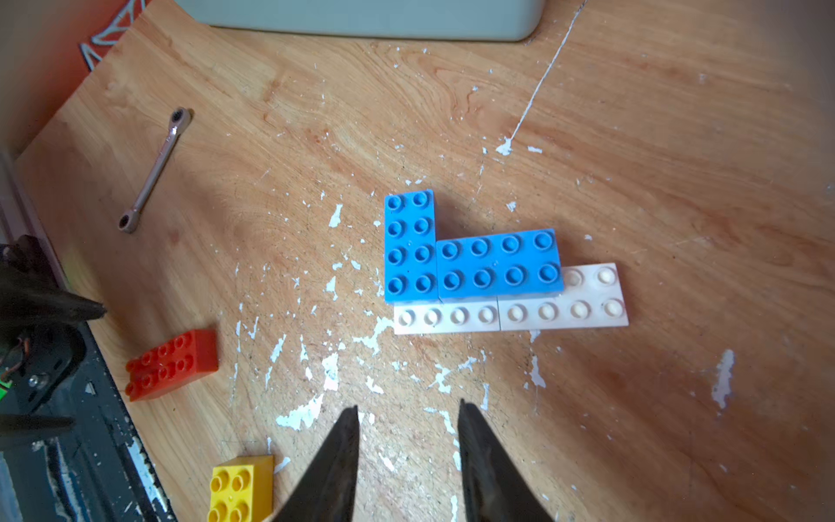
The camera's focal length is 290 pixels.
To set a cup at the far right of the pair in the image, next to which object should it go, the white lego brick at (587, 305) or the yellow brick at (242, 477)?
the white lego brick

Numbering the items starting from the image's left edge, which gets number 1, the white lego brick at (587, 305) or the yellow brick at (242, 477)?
the yellow brick

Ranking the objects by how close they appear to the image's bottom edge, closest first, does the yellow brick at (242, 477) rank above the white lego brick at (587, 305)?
yes

